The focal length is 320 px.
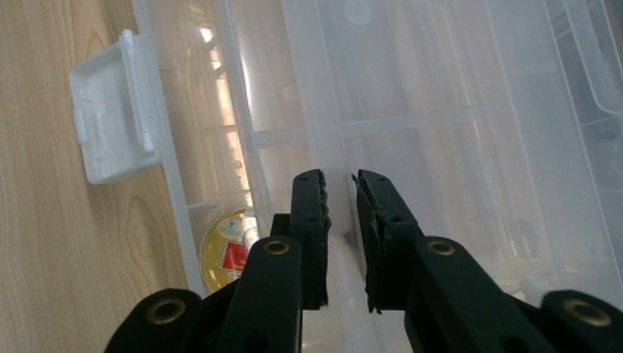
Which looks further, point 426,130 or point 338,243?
point 426,130

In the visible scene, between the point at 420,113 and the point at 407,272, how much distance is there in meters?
0.138

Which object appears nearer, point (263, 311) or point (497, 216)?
point (263, 311)

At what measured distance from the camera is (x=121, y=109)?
0.166 metres

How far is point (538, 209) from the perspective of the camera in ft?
0.687

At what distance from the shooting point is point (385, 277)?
3.03 inches

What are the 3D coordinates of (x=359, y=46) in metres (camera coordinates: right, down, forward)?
(0.027, -0.074, 0.182)

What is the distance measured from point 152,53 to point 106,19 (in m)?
0.131

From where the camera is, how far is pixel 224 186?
25.5 cm

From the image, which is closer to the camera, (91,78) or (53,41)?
(91,78)

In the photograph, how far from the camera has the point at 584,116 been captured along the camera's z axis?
23.0cm

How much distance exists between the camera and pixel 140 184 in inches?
9.16

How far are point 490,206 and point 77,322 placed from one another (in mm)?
275

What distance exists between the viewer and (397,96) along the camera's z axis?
186 millimetres

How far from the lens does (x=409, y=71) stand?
0.191 m

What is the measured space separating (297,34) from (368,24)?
0.060 m

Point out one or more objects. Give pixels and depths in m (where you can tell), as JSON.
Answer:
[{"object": "white latch", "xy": [110, 144], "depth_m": 0.169}, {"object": "clear tray", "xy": [323, 111]}]

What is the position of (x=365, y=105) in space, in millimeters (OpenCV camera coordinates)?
(30, -40, 178)
